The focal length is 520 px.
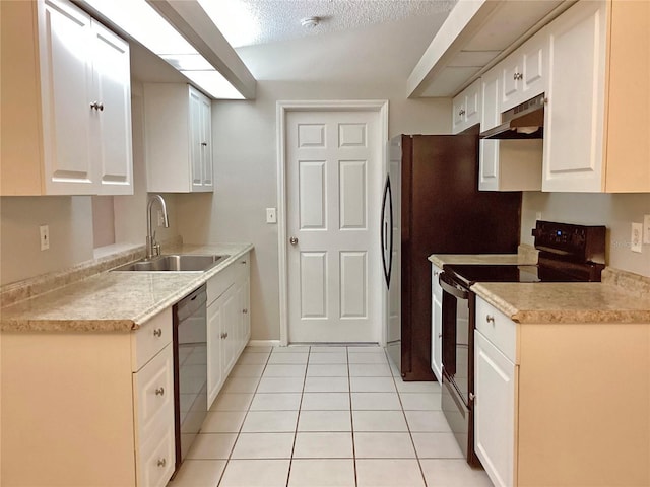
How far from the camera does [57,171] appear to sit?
1.93 meters

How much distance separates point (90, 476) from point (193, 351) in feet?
2.61

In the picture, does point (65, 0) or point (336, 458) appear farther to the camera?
point (336, 458)

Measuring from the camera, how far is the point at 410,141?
344 cm

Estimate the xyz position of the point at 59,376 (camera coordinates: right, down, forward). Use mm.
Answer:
(-940, 473, 1832)

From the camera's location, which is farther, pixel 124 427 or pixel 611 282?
pixel 611 282

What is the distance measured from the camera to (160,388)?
6.91 feet

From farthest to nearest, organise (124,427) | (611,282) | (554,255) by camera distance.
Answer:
(554,255), (611,282), (124,427)

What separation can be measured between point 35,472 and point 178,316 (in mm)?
779

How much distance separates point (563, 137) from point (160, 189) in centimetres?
263

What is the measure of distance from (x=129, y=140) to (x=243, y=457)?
5.53 feet

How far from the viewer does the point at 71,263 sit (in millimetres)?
2521

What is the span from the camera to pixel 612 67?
1860 mm

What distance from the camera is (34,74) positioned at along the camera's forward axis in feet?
5.90

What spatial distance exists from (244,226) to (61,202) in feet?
6.50

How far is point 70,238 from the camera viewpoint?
2.52 metres

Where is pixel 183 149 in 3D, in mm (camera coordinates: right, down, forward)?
(-996, -660, 3639)

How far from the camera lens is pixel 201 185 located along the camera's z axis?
3939 mm

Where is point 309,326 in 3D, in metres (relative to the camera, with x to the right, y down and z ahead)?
(-0.14, 0.72, 4.49)

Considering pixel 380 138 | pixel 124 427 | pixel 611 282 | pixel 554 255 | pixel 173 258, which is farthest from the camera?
pixel 380 138

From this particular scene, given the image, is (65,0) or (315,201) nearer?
(65,0)

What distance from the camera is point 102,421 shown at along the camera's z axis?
185 centimetres

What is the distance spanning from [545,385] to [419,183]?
1.81 metres
